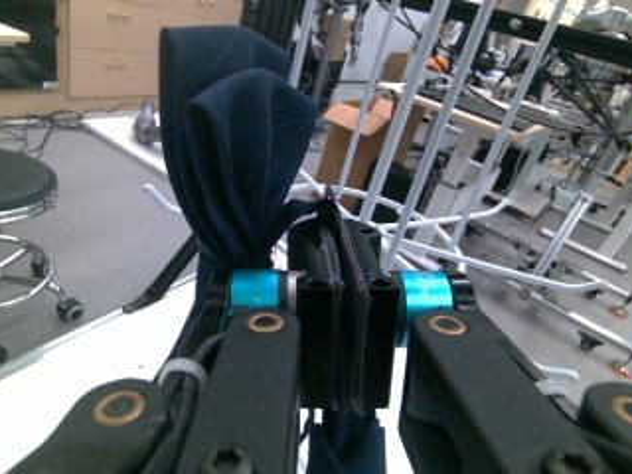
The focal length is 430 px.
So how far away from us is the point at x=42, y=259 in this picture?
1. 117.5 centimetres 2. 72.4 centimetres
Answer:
1. 117.5 centimetres
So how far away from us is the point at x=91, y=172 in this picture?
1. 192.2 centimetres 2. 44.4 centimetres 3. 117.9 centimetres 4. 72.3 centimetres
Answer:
1. 192.2 centimetres
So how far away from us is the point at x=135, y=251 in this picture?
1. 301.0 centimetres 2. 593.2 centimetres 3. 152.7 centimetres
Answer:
3. 152.7 centimetres
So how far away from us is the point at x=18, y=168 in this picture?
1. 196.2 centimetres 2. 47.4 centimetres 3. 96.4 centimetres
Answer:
3. 96.4 centimetres
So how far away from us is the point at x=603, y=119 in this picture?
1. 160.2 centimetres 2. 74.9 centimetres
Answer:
1. 160.2 centimetres
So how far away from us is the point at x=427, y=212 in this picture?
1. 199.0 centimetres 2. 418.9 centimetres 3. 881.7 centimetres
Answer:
1. 199.0 centimetres
